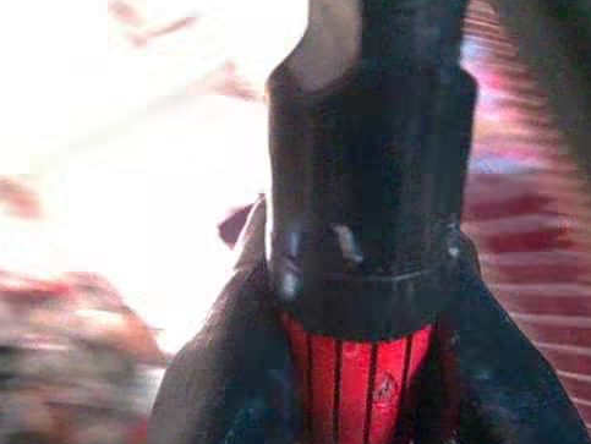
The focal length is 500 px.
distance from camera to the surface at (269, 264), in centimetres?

Around 6.5 centimetres.

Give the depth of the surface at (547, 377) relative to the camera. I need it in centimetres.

The surface at (547, 377) sits about 6.0 centimetres away.

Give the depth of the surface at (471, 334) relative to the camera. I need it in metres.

Depth: 0.064 metres.

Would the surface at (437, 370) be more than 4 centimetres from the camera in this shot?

Yes

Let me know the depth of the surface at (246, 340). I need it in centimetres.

It's about 6.4 centimetres away.

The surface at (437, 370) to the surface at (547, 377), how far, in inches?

About 0.5 inches apart.

